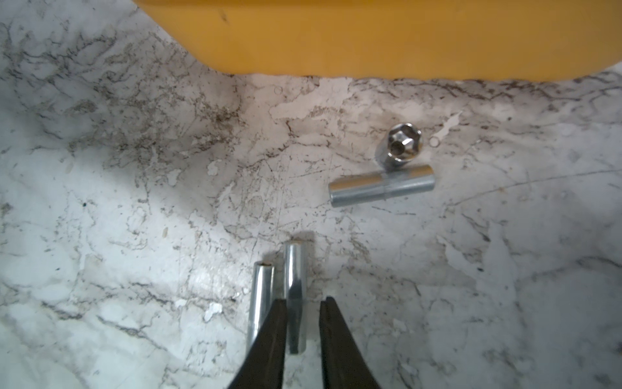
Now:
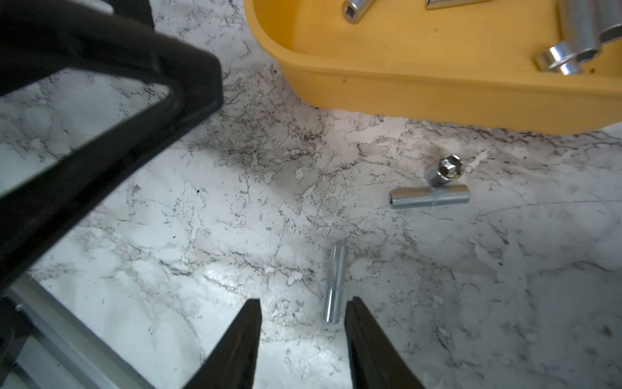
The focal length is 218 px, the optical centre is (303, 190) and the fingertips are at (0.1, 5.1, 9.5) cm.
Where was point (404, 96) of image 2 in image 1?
[325, 35]
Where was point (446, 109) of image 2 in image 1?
[392, 51]
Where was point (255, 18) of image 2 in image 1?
out of view
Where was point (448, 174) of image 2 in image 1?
[404, 151]
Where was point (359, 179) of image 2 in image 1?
[291, 169]
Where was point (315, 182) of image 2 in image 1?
[233, 179]
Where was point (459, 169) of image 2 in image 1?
[418, 142]
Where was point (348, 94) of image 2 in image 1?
[246, 43]
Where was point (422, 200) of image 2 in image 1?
[370, 191]
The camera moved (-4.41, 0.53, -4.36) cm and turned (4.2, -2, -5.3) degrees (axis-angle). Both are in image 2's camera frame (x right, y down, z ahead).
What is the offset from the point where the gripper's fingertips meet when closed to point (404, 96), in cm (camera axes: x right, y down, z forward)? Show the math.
Same point in image 1: (325, 35)
Lens distortion: small
Without the rotation = (325, 35) rotated by (-4.2, 2, 5.3) degrees = (344, 60)
Shift in x = 344 − 404 = -60 px
Pixels from centre = 344 − 303 = 41 px
Depth = (focal length × move right − pixels from centre × move ahead) ÷ shift = (218 × (-4.41) − 41 × (-4.36)) ÷ (-60) = (-961.38 − (-178.76)) ÷ (-60) = -782.62 ÷ (-60) = 13.0 cm
Right of the camera ≈ 6.0 cm
Down from the camera ≈ -5.2 cm
From the fingertips = (right, down, depth) − fingertips = (6.0, -5.2, 13.0) − (0.1, 5.1, 9.5) = (5.9, -10.3, 3.5) cm
Would closing now pinch that exact spot? no
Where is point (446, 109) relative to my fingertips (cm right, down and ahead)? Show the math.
Same point in image 1: (392, 51)
Lens distortion: small
Without the rotation = (392, 51) rotated by (-4.2, 2, 5.3) degrees = (409, 79)
Shift in x = 409 − 446 = -37 px
Pixels from centre = 409 − 303 = 106 px
Depth = (focal length × move right − pixels from centre × move ahead) ÷ shift = (218 × (-4.41) − 106 × (-4.36)) ÷ (-37) = (-961.38 − (-462.16)) ÷ (-37) = -499.22 ÷ (-37) = 13.5 cm
Right of the camera ≈ 8.9 cm
Down from the camera ≈ -4.6 cm
From the fingertips = (right, down, depth) − fingertips = (8.9, -4.6, 13.5) − (0.1, 5.1, 9.5) = (8.8, -9.7, 4.0) cm
Would closing now pinch that exact spot? no
